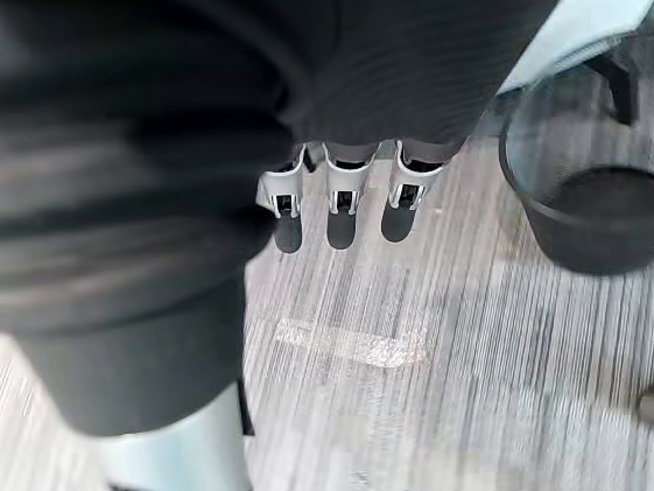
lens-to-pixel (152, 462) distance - 5.9 cm
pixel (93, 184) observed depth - 4.4 cm
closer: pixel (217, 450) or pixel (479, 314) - Pixel (217, 450)
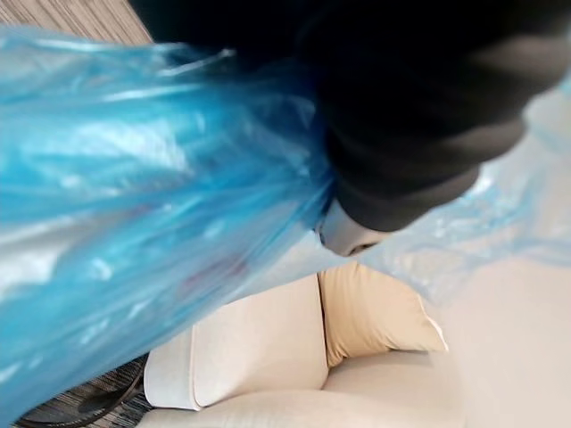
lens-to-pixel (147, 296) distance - 9.1 cm
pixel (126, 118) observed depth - 7.9 cm
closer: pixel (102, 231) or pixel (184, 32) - Pixel (102, 231)
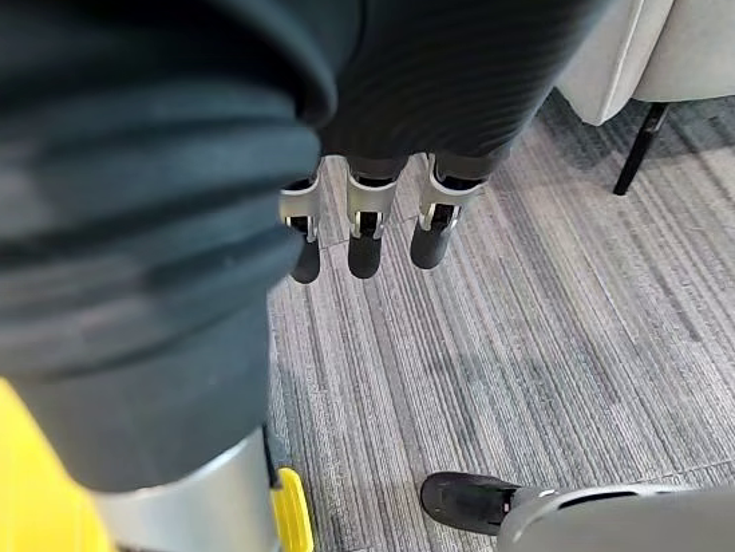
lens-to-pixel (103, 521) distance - 5.3 cm
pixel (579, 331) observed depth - 57.6 cm
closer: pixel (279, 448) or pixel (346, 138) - Pixel (346, 138)
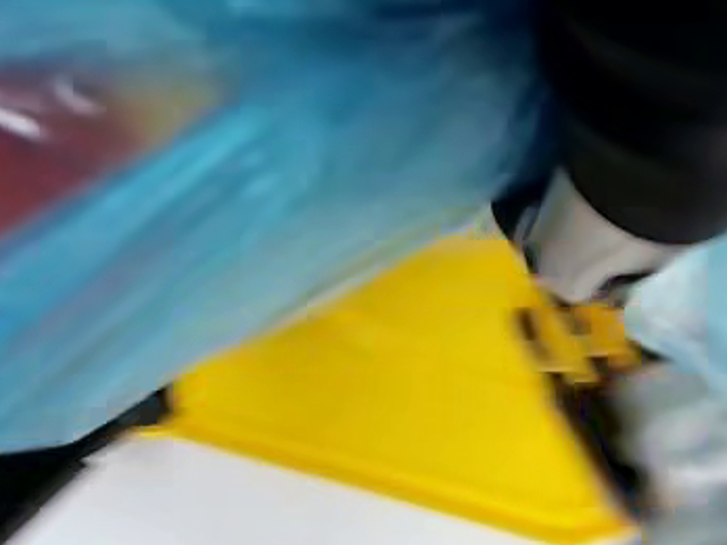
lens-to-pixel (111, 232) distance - 7.7 cm
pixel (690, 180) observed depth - 6.3 cm
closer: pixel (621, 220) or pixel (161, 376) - Pixel (621, 220)
